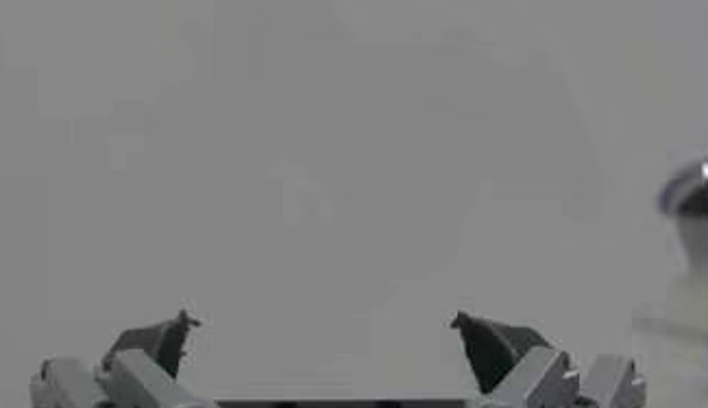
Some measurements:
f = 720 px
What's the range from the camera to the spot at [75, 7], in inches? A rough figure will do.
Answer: Depth: 22 inches.
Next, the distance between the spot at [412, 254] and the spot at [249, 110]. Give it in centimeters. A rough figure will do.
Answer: About 18 centimeters, straight-line.
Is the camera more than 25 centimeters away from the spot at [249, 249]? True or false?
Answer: true
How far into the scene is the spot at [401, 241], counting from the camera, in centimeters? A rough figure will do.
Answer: That's 61 centimeters.
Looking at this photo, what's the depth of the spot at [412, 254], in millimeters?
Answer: It's roughly 608 millimeters from the lens.
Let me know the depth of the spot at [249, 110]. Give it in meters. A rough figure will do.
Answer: 0.58 meters or so.
